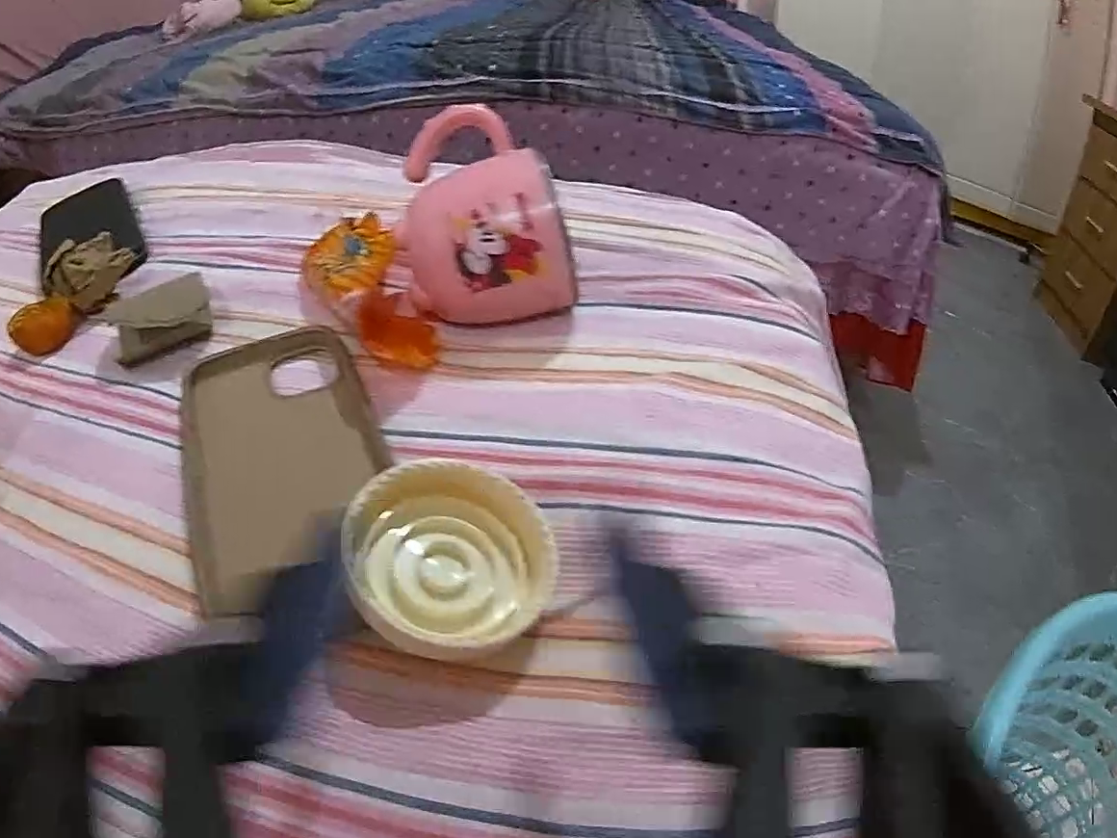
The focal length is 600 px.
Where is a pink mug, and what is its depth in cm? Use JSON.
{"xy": [483, 236], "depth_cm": 24.4}
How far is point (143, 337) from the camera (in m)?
0.26
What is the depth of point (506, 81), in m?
0.77
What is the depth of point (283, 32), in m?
1.14
